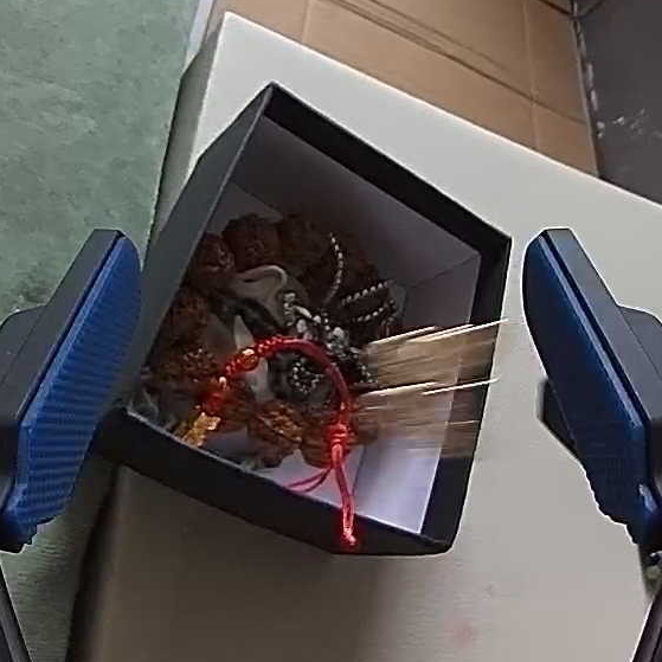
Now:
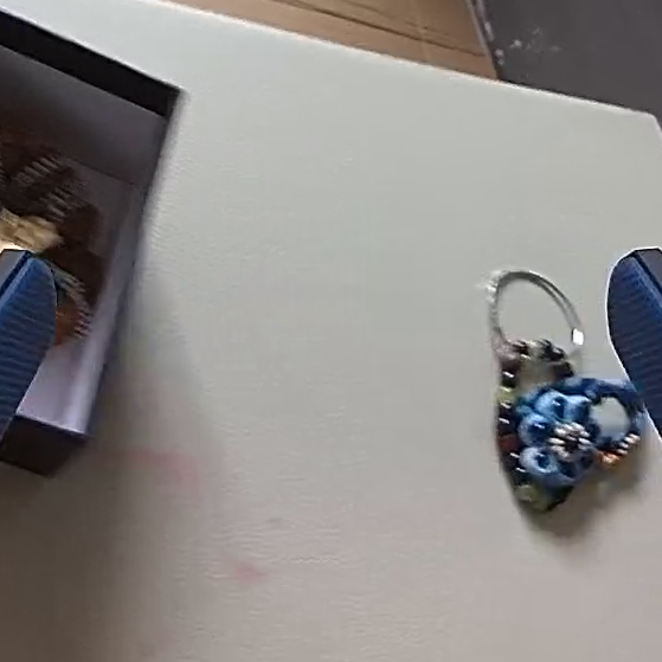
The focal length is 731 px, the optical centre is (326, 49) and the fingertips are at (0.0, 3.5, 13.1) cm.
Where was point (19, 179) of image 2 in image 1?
[350, 297]
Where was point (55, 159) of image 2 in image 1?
[379, 279]
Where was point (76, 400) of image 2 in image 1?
[398, 500]
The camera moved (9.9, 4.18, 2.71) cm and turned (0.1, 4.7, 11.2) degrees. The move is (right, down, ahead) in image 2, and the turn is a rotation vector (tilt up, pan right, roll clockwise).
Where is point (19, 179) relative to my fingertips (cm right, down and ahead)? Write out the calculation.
Same point in image 1: (350, 297)
Lens distortion: too large to triangulate
Estimated depth ≈ 20.7 cm
Right of the camera ≈ -9.4 cm
Down from the camera ≈ 4.0 cm
Offset = (right, down, depth) - fingertips = (-9.4, 4.0, 20.7) - (0.0, 3.5, 13.1) = (-9.4, 0.5, 7.6) cm
Between the fingers? no
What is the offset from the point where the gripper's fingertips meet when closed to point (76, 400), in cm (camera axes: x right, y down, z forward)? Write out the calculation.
Same point in image 1: (398, 500)
Lens distortion: too large to triangulate
Estimated depth ≈ 18.6 cm
Right of the camera ≈ -7.3 cm
Down from the camera ≈ 10.2 cm
Offset = (right, down, depth) - fingertips = (-7.3, 10.2, 18.6) - (0.0, 3.5, 13.1) = (-7.3, 6.7, 5.5) cm
Between the fingers? no
